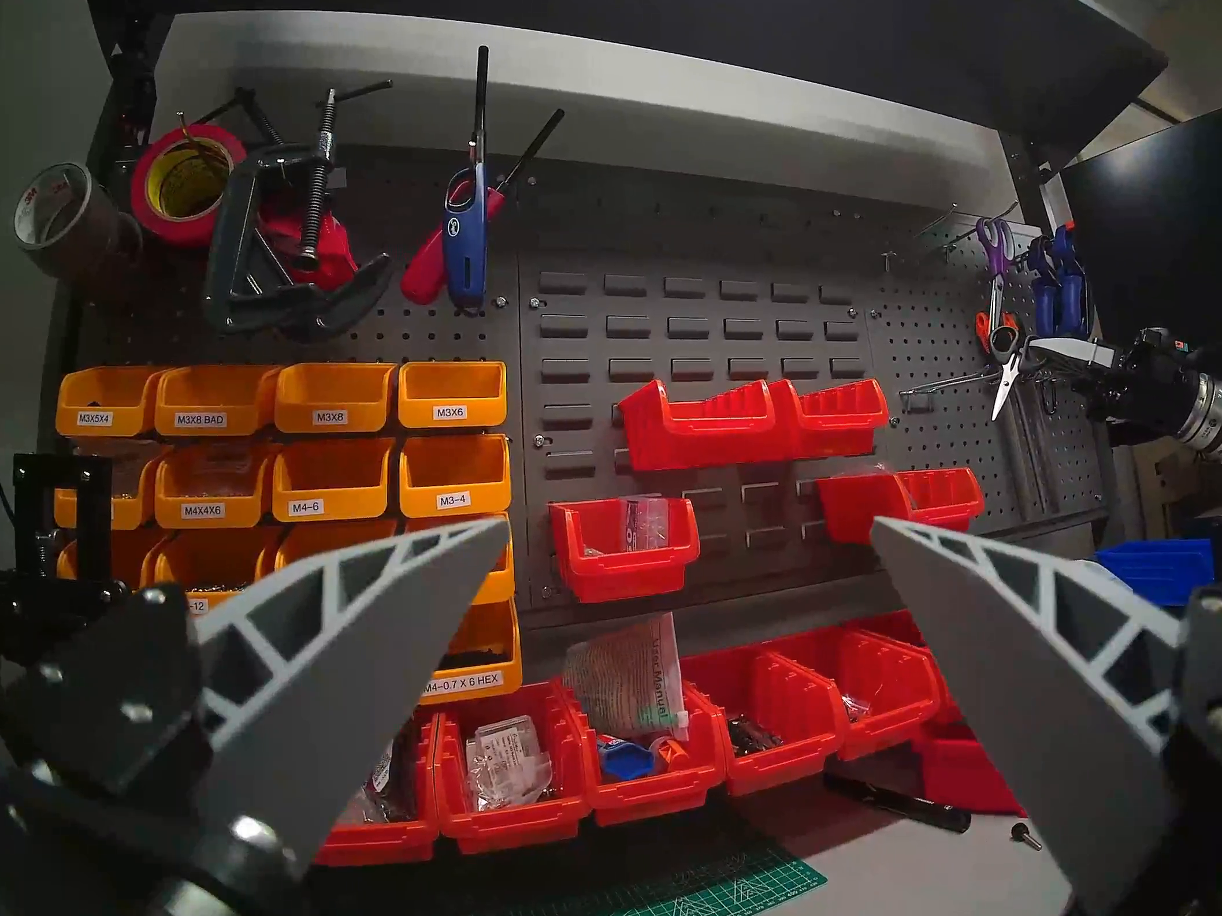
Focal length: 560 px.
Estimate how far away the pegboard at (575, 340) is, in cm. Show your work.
Real size ≈ 52.1 cm
Opposite edges: (545, 161), (622, 614)
Size in pixels = √((622 - 545)² + (614 - 161)²) = 459 px
Distance = focal length · real size / size in pixels = 560 · 52.1 / 459 = 63.6 cm
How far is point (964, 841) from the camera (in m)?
0.403
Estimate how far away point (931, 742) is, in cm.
46.4
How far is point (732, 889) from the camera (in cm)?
38.7
